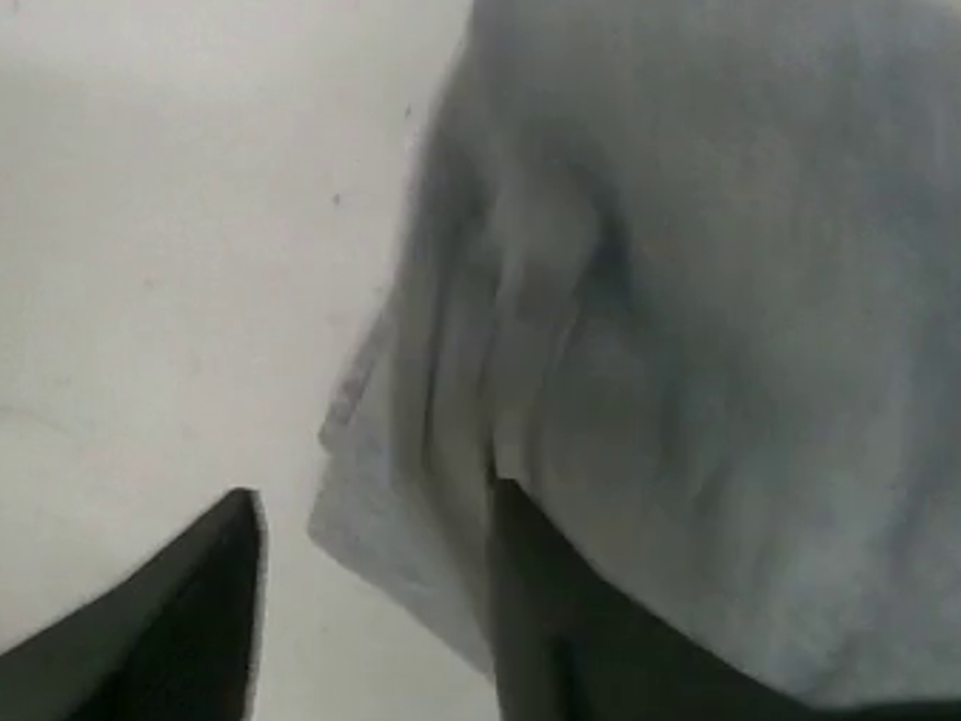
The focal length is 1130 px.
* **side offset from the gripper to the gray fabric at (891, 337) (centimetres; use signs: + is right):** 9.7
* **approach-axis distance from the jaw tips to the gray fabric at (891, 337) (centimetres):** 5.9
